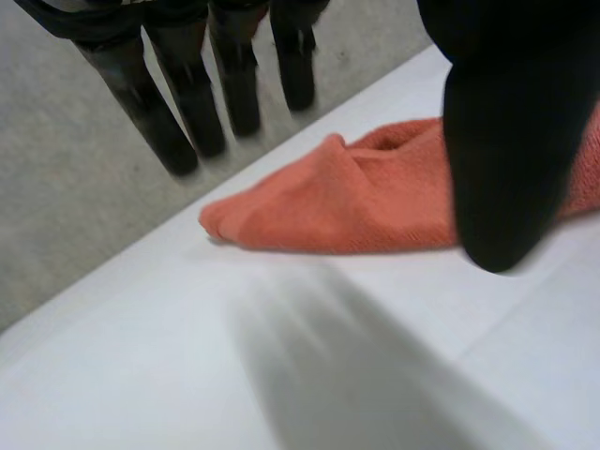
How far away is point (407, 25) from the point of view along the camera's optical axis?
71.8cm

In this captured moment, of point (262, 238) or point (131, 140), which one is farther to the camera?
point (131, 140)

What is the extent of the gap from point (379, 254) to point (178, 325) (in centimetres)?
19.6

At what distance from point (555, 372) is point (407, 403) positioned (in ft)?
0.219

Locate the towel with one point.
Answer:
[356,201]

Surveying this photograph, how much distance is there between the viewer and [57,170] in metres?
0.556

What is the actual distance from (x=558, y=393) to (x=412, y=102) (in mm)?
437

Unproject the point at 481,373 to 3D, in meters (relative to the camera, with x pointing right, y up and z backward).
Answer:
(0.087, -0.070, -0.175)

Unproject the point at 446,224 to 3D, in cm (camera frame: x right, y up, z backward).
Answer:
(9.9, 0.2, -25.0)

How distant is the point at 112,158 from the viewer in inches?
22.85

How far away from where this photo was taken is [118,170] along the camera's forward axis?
23.19 inches

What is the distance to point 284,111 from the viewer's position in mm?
669

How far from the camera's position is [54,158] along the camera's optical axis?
0.550 meters

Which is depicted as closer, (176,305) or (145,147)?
(176,305)

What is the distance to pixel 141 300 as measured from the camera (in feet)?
1.397

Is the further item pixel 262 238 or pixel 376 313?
pixel 262 238

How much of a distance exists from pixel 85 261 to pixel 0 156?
0.195 metres

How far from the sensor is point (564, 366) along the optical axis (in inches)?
6.31
